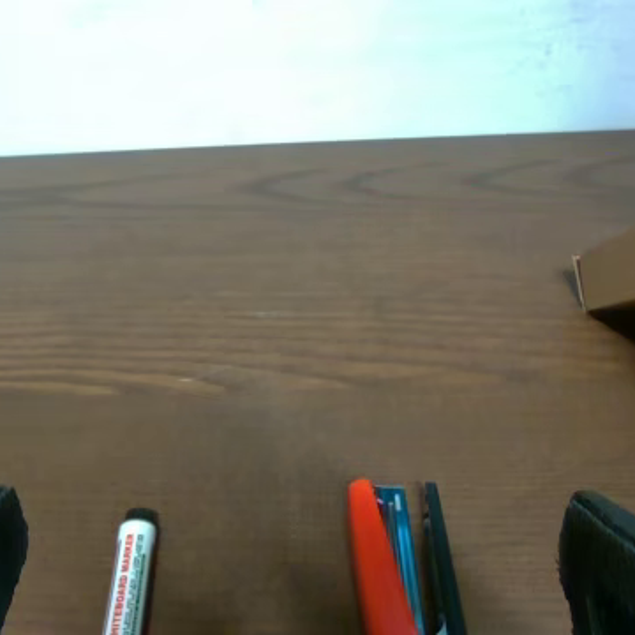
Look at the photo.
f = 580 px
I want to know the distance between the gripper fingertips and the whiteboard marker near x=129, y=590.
~6.4 inches.
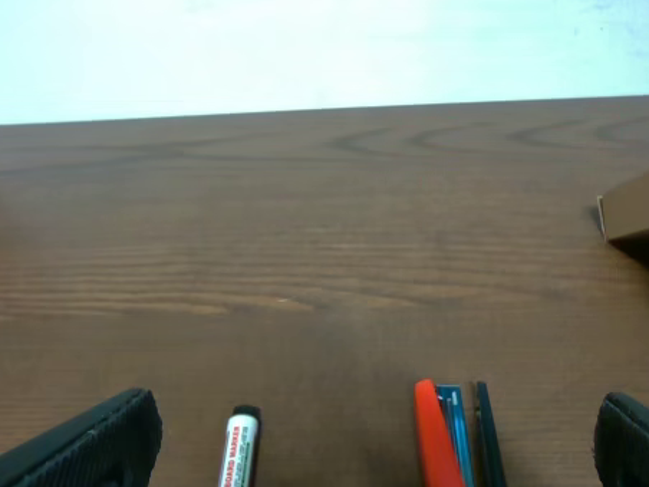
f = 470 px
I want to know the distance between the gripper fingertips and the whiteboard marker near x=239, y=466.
~6.5 inches.
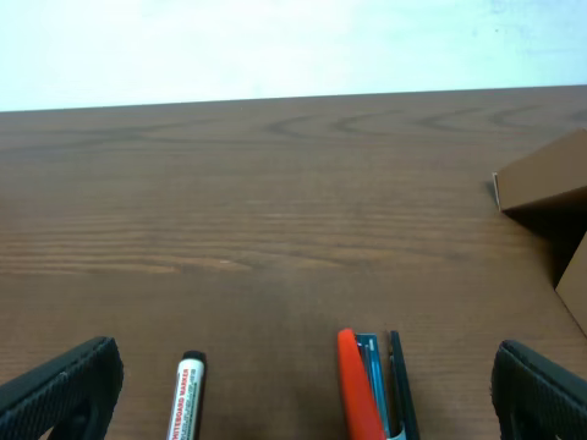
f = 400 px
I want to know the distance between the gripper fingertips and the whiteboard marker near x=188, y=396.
~6.5 inches.
